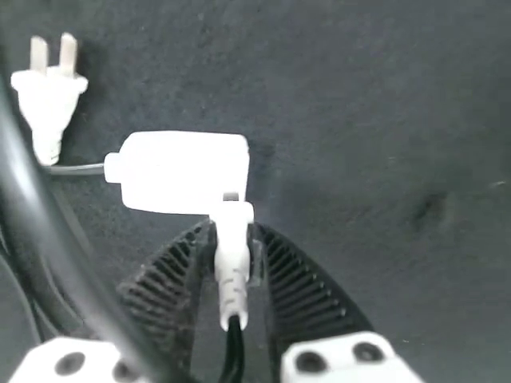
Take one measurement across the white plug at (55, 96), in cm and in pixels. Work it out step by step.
True size ≈ 2.5 cm
Endpoints: (19, 107), (85, 88)
Size in pixels = sqrt((85 - 19)^2 + (107 - 88)^2) = 69 px
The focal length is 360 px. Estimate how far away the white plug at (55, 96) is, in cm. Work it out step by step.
Depth = focal length * true size / size in pixels = 360 * 2.5 / 69 = 13.0 cm
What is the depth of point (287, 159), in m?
0.162
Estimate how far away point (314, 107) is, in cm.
15.3
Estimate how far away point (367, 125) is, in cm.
15.7
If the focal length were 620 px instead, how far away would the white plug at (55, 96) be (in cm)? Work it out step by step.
Depth = focal length * true size / size in pixels = 620 * 2.5 / 69 = 22.5 cm
